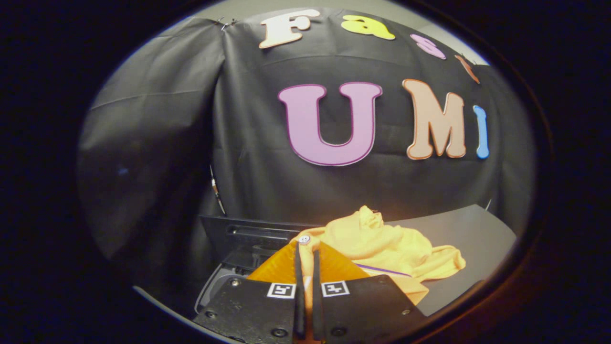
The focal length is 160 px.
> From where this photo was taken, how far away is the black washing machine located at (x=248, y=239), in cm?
30 centimetres.
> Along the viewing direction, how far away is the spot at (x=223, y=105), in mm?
That's 384 millimetres.
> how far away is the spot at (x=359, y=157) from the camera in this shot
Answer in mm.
The camera is 454 millimetres from the spot at (x=359, y=157).
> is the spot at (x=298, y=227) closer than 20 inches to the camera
yep
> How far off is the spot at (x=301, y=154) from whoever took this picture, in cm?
The depth is 49 centimetres.
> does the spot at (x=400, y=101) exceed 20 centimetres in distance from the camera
yep
